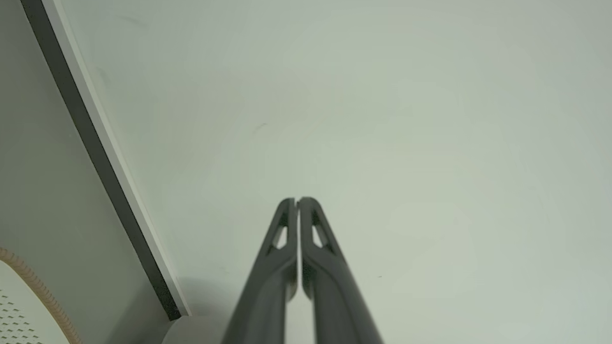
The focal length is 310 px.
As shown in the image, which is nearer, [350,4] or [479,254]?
[350,4]

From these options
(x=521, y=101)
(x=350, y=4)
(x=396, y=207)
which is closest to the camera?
(x=350, y=4)

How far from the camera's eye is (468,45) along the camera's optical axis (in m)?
0.52

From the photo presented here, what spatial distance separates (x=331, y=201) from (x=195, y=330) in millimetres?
425

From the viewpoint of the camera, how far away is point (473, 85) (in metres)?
0.55

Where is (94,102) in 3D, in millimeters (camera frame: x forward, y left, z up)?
(575, 406, 134)

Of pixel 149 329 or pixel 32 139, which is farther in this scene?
pixel 149 329

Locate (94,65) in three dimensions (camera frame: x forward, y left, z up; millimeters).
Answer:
(552, 391, 197)

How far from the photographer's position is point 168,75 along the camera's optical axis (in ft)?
1.82

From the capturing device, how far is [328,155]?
0.62 m

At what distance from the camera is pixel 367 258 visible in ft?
2.41

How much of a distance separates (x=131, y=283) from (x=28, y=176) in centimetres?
35.5

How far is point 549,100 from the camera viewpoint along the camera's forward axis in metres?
0.55

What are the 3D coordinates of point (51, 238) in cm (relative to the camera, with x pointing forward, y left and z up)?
(52.3, 45.7, -12.0)

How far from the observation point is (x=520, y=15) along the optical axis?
19.44 inches

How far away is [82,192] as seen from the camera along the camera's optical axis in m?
0.60

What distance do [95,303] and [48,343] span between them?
0.808 ft

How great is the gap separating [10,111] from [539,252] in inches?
41.92

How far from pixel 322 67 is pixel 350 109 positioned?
89 millimetres

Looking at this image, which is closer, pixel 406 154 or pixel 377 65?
pixel 377 65

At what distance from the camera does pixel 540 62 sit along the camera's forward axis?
524 millimetres

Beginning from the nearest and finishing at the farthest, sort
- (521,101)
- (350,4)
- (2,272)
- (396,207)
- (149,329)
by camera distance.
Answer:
(2,272), (350,4), (521,101), (396,207), (149,329)

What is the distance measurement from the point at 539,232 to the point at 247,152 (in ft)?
2.11
